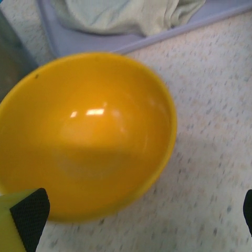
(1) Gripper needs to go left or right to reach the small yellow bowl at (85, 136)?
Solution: left
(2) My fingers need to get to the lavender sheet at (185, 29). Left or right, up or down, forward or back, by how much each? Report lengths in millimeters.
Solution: 42 mm right, then 66 mm up, then 183 mm forward
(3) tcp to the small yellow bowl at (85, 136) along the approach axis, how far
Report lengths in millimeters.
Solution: around 74 mm
